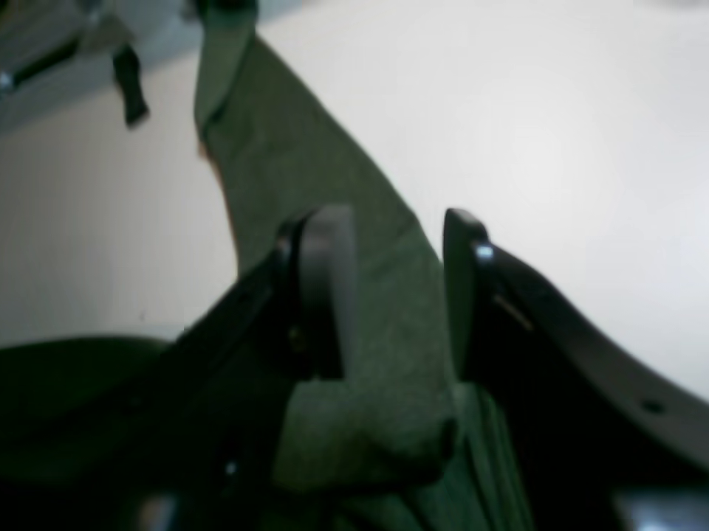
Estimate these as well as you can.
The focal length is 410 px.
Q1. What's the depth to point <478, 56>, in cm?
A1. Approximately 28.3 cm

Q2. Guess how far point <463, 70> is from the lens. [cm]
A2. Approximately 28.3 cm

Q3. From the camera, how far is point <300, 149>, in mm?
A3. Approximately 320 mm

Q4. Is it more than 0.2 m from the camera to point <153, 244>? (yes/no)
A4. Yes

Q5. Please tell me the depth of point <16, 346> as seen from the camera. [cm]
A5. Approximately 34.5 cm

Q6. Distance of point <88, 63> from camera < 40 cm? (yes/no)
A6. No

